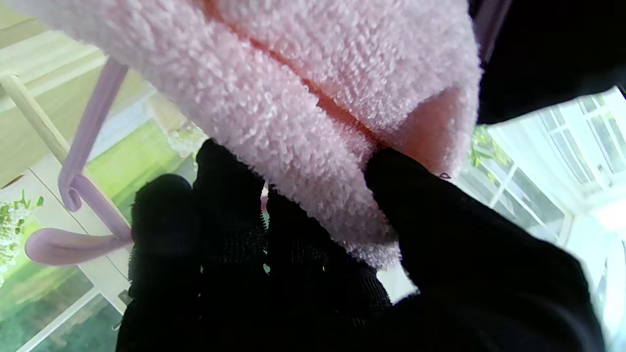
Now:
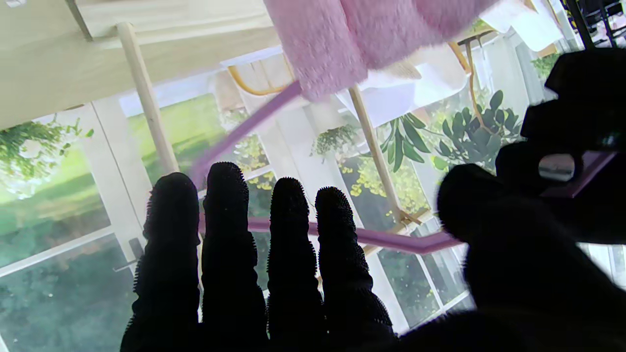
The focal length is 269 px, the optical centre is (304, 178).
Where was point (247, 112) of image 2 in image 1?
[193, 126]
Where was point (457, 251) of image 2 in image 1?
hidden
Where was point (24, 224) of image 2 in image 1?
[5, 316]
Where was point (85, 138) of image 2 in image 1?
[37, 207]
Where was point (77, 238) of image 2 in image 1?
[64, 311]
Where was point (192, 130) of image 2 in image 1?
[144, 163]
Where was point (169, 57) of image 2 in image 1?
[85, 96]
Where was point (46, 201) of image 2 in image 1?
[19, 284]
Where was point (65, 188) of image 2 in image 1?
[33, 265]
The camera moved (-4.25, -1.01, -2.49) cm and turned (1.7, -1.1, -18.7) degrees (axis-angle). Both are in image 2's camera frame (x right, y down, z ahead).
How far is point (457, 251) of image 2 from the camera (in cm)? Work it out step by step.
Match in image 1: hidden, so can't triangulate
Depth by eye ≈ 62.3 cm
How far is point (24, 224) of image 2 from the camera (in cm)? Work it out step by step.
Match in image 1: (5, 316)
Lens distortion: too large to triangulate
Depth by eye ≈ 43.6 cm
